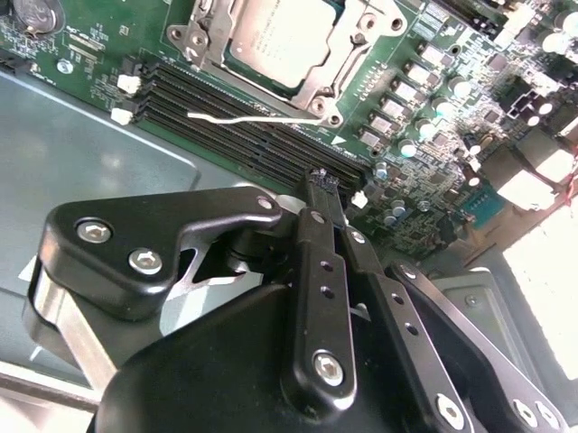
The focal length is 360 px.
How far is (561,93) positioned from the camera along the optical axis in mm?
180

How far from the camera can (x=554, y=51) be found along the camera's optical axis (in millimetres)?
170

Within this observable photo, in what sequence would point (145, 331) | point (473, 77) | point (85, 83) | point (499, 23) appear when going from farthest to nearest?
point (85, 83) → point (473, 77) → point (499, 23) → point (145, 331)

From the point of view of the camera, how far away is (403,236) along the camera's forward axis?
252 millimetres

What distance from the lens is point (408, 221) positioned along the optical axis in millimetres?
243

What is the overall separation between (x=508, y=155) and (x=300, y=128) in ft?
0.380

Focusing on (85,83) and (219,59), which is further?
(85,83)

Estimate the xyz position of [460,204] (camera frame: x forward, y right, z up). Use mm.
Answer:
(230, 111, 7)

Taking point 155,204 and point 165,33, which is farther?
point 165,33

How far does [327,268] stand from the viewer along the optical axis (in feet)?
0.309

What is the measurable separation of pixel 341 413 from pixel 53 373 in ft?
0.336

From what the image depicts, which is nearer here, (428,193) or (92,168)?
(92,168)

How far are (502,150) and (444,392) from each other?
0.574ft

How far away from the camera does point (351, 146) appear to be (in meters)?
0.212

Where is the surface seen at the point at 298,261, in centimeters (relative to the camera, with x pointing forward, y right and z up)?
(9.4, 0.3, -1.2)

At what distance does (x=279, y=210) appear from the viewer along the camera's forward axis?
4.51 inches

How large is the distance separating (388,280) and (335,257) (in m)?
0.017

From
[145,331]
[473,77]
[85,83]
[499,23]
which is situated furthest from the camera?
[85,83]

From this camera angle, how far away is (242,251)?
11.0 cm

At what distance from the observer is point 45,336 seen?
79mm

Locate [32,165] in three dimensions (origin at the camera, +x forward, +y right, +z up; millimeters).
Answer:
(167, -120, 23)

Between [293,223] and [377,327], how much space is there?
0.154ft

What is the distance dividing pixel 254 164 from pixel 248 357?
0.170m
